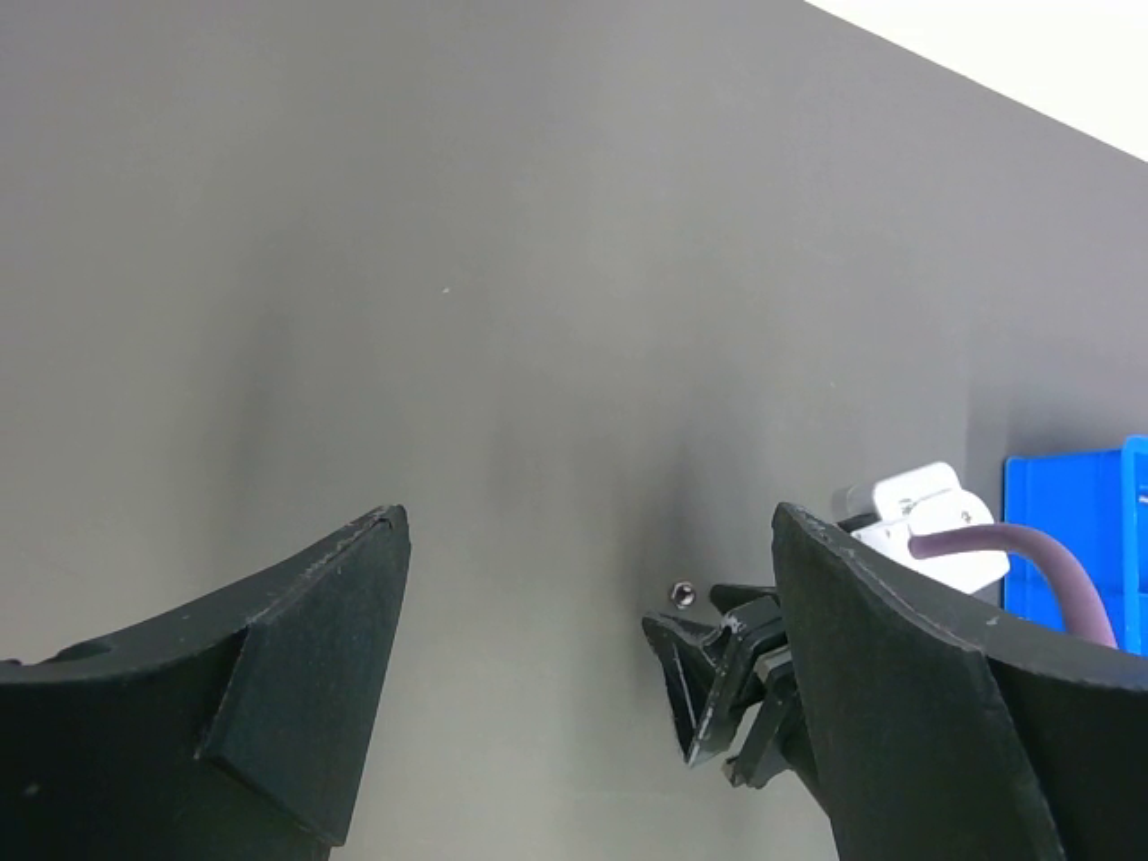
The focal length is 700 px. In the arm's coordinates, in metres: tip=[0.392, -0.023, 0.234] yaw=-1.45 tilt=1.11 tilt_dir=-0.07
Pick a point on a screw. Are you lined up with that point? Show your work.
Screw: pixel (684, 592)
Going straight down, the gripper lands at: (434, 552)
Error right in the image ≈ 0.140 m
Error up in the image ≈ -0.020 m
Image right, in the arm's axes = (cos(yaw), sin(yaw)) = (cos(-1.45), sin(-1.45)) = (0.121, -0.993)
Image up, in the arm's axes = (-sin(yaw), cos(yaw)) = (0.993, 0.121)
Move = error right · image right + error up · image up = 0.140 · (0.121, -0.993) + (-0.020) · (0.993, 0.121) = (-0.003, -0.141) m
Goal = tip + move = (0.392, -0.023) + (-0.003, -0.141) = (0.389, -0.164) m
Length of the move = √((-0.003)² + (-0.141)²) = 0.141 m
Lined up (within 0.02 m)? 0.141 ≥ 0.02, so no
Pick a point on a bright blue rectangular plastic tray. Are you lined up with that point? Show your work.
Bright blue rectangular plastic tray: pixel (1086, 497)
Going straight down, the gripper lands at: (434, 552)
Error right in the image ≈ 0.390 m
Error up in the image ≈ 0.036 m
Image right, in the arm's axes = (cos(yaw), sin(yaw)) = (cos(-1.45), sin(-1.45)) = (0.121, -0.993)
Image up, in the arm's axes = (-sin(yaw), cos(yaw)) = (0.993, 0.121)
Move = error right · image right + error up · image up = 0.390 · (0.121, -0.993) + 0.036 · (0.993, 0.121) = (0.083, -0.383) m
Goal = tip + move = (0.392, -0.023) + (0.083, -0.383) = (0.475, -0.406) m
Length of the move = √(0.083² + (-0.383)²) = 0.392 m
Lined up (within 0.02 m)? 0.392 ≥ 0.02, so no
